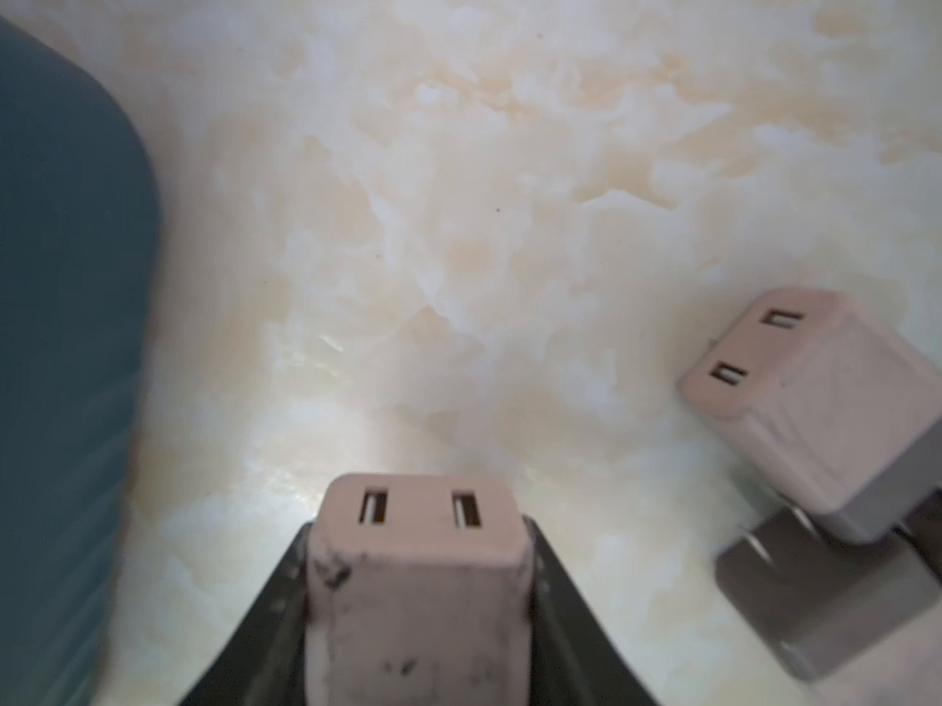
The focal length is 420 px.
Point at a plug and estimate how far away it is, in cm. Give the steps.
Position in the image: (419, 544)
Opposite edges: (307, 589), (530, 593)
Apparent size = sqrt((530 - 307)**2 + (593 - 589)**2) = 223 px
True size ~ 3.4 cm
Depth = focal length * true size / apparent size = 420 * 3.4 / 223 = 6.4 cm
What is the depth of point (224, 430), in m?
0.131
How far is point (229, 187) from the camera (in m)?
0.122
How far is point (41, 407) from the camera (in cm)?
8.9
